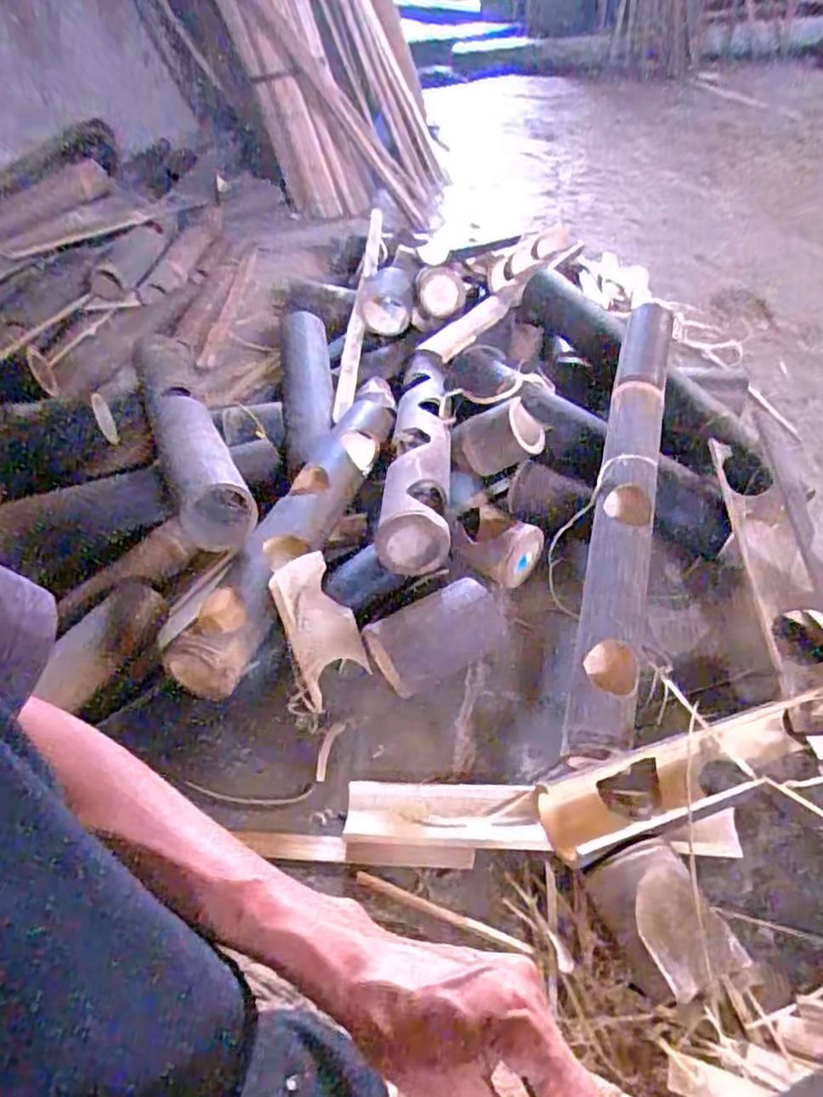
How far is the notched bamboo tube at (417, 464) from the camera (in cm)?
83.9
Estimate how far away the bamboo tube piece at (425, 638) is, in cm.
72.2
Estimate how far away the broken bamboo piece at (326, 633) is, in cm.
68.7
